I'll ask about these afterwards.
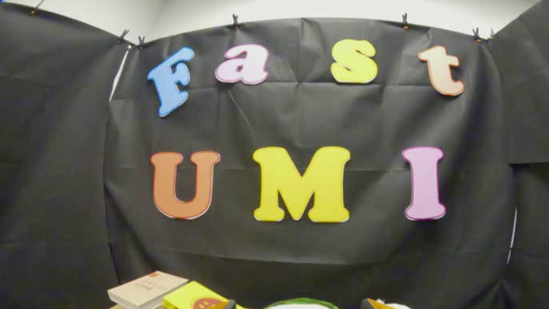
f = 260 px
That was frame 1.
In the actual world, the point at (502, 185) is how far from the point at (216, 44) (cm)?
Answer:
~150.6 cm.
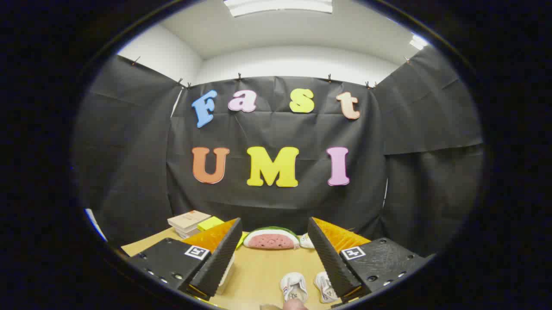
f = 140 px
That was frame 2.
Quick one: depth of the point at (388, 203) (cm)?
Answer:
~77.4 cm.
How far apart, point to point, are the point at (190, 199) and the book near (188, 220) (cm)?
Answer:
~33.8 cm.
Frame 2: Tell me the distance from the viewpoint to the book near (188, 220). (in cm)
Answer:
~60.5 cm.
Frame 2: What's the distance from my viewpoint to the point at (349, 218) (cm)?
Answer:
~86.8 cm.
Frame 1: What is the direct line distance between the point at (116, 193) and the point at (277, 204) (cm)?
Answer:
~76.3 cm.
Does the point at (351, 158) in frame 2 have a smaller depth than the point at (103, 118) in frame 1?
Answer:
Yes.
